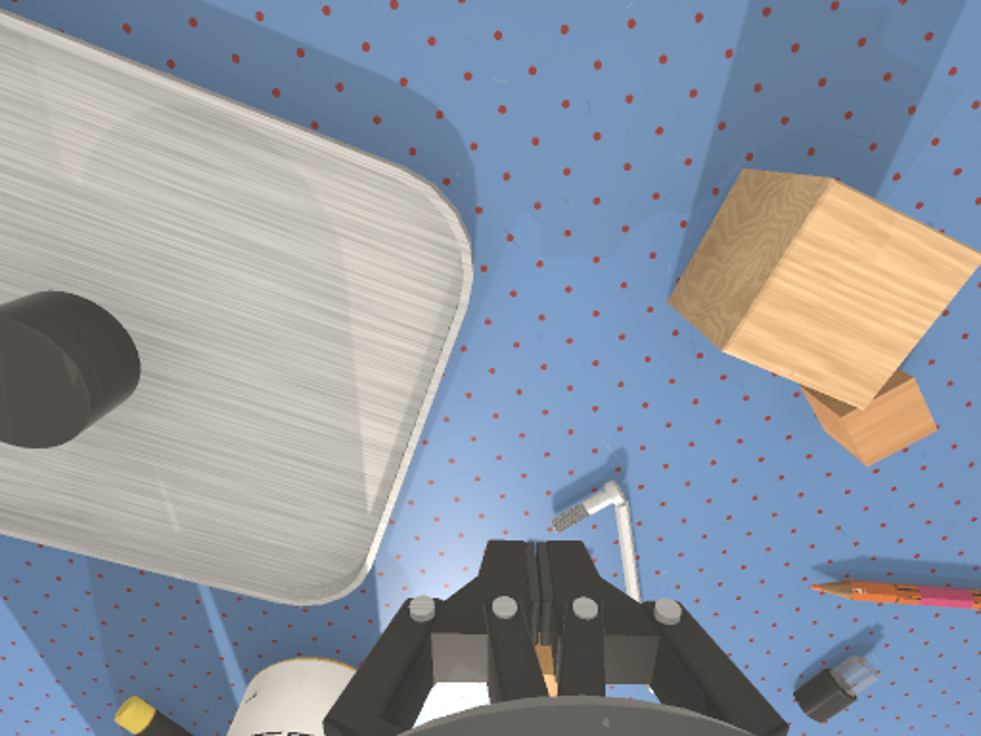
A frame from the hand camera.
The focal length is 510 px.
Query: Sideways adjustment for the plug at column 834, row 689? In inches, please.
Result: right 5.8 inches
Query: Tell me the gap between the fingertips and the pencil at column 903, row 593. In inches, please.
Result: about 7.8 inches
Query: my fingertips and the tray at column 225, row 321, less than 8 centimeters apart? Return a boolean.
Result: false
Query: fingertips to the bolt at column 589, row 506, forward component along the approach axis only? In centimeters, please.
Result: about 7.0 centimeters
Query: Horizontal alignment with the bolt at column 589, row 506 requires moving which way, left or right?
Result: right
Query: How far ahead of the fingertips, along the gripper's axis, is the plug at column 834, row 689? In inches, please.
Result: about 2.7 inches
